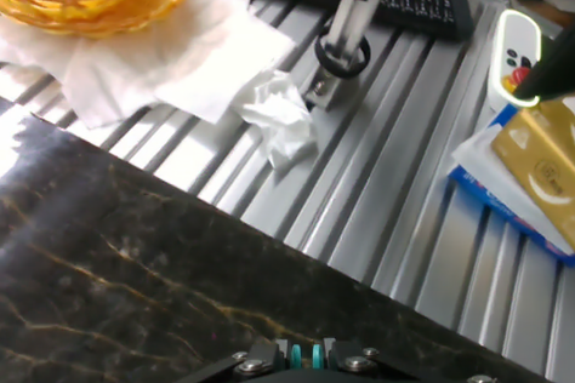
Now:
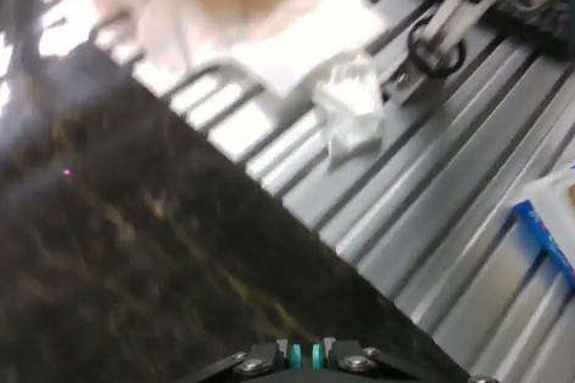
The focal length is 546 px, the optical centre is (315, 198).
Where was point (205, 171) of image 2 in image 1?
[161, 208]
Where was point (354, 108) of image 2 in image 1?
[284, 119]
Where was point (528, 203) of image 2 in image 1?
[460, 167]
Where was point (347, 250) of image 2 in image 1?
[313, 248]
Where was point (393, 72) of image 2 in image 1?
[310, 81]
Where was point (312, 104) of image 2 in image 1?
[246, 125]
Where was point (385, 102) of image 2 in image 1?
[310, 109]
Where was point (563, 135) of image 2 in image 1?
[474, 104]
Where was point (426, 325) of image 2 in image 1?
[404, 297]
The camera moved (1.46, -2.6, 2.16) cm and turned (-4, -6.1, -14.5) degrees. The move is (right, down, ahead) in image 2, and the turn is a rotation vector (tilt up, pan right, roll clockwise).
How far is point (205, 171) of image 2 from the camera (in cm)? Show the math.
Same point in image 1: (161, 208)
Lens distortion: small
With the camera's turn undone = (161, 208) rotated by (4, 6.1, 14.5) degrees = (228, 140)
Disparity in y = 140 - 171 = -31 px
Pixels from centre = 140 - 198 = -58 px
Depth = (focal length × move down - pixels from centre × move ahead) / disparity = (546 × (-2.6) - (-58) × 2.16) / (-31) = (-1419.6 - (-125.28)) / (-31) = -1294.32 / (-31) = 41.8 cm
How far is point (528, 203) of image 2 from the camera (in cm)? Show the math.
Same point in image 1: (460, 167)
Lens distortion: small
With the camera's turn undone = (460, 167) rotated by (4, 6.1, 14.5) degrees = (533, 174)
Disparity in y = 174 - 203 = -29 px
Pixels from centre = 174 - 198 = -24 px
Depth = (focal length × move down - pixels from centre × move ahead) / disparity = (546 × (-2.6) - (-24) × 2.16) / (-29) = (-1419.6 - (-51.84)) / (-29) = -1367.76 / (-29) = 47.2 cm
